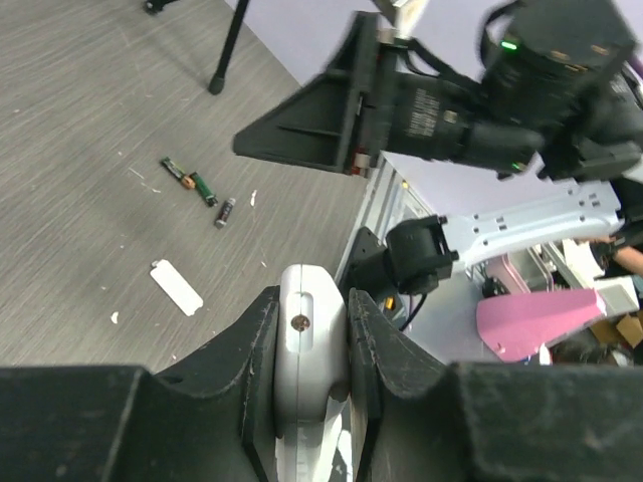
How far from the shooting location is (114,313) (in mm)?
371

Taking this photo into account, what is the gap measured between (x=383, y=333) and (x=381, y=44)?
227mm

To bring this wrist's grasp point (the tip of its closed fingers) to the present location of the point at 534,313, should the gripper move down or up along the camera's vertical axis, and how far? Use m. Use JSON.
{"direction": "down", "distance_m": 0.107}

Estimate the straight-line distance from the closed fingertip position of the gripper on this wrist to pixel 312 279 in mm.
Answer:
24

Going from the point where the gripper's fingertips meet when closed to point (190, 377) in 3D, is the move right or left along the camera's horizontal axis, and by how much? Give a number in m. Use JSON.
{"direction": "left", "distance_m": 0.018}

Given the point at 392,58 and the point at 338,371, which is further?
the point at 392,58

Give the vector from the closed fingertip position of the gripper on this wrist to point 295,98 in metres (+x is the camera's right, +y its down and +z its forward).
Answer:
(-0.013, -0.113, 0.138)

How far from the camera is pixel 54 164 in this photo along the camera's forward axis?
387mm

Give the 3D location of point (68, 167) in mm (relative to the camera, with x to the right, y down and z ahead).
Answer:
(-232, -68, 395)

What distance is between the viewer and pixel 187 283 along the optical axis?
0.430 meters

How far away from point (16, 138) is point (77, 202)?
0.238ft

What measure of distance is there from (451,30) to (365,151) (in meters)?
0.477

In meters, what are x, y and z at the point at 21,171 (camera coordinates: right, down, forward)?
(-0.255, -0.059, 0.365)

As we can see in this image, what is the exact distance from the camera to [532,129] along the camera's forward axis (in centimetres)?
27.6

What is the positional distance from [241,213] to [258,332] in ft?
1.427

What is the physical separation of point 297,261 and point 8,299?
311mm

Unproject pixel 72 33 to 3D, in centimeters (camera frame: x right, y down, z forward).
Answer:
(-26.5, -22.1, 45.7)

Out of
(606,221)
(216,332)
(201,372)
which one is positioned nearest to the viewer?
(201,372)

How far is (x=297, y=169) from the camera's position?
2.083ft

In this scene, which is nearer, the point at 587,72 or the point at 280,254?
the point at 587,72

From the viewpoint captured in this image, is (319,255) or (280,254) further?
(319,255)

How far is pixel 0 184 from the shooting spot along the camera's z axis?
0.349 m

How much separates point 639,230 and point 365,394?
0.525 metres

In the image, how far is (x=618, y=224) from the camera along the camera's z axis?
47.8 cm

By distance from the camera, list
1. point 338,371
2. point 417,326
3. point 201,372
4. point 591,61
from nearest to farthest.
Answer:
point 201,372, point 338,371, point 591,61, point 417,326

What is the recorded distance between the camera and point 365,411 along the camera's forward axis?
8.1 centimetres

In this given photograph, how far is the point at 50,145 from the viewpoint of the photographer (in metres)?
0.391
